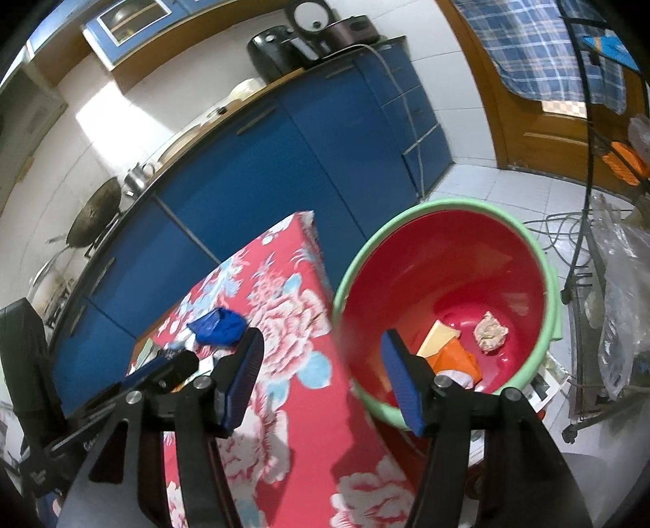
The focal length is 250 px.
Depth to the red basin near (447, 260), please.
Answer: 32.7 cm
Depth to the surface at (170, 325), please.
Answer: 44.7 cm
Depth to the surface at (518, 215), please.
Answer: 78.1 cm
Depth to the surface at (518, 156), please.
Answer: 84.1 cm
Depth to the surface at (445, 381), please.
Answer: 7.3 cm
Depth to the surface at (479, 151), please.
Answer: 101.9 cm
